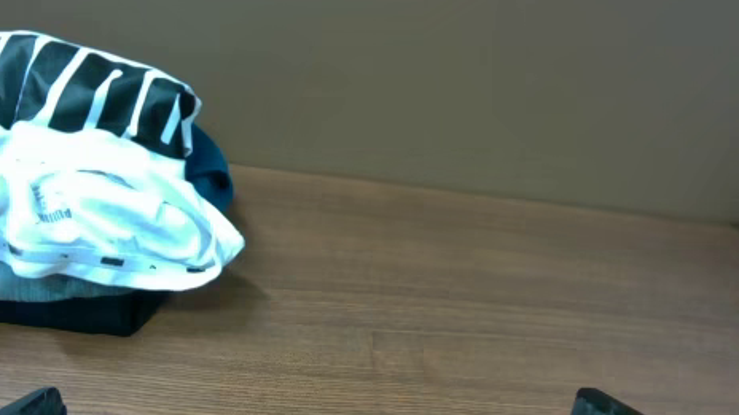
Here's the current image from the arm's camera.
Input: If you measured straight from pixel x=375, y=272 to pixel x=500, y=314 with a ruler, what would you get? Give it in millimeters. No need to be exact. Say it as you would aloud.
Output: one hundred eleven millimetres
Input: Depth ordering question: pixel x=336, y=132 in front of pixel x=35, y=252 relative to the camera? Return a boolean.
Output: false
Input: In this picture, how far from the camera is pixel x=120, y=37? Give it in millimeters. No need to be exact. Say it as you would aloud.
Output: five hundred twenty-six millimetres
